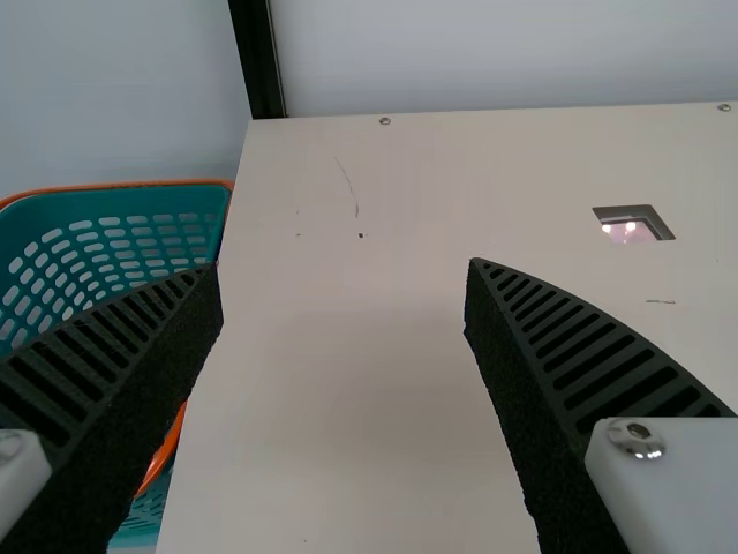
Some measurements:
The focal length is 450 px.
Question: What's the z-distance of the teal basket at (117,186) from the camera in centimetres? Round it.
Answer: 57 cm

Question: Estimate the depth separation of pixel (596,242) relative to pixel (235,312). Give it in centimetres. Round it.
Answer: 6 cm

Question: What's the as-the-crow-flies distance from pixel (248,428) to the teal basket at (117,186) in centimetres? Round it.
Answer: 42 cm

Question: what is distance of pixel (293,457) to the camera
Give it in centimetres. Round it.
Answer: 30 cm

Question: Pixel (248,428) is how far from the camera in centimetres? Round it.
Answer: 31 cm

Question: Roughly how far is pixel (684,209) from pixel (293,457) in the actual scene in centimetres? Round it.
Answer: 45 cm

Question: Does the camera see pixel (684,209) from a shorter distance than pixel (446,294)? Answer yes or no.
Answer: No

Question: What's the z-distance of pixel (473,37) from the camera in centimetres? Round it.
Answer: 57 cm

